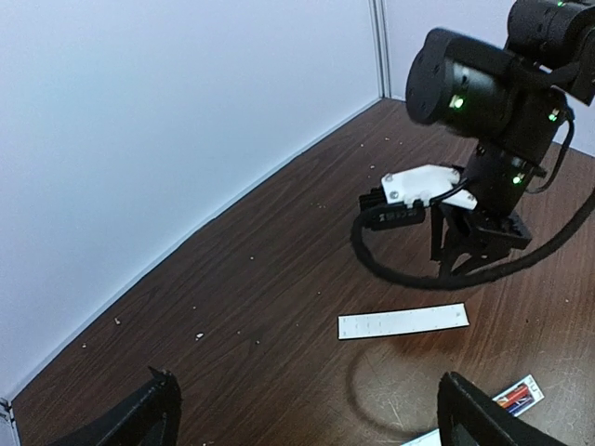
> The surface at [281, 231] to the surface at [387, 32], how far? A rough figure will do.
0.66 m.
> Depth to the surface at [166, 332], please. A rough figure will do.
0.38 m.
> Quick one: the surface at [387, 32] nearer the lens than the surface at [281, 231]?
No.
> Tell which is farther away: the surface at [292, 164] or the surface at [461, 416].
The surface at [292, 164].
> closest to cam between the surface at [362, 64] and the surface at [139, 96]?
The surface at [139, 96].
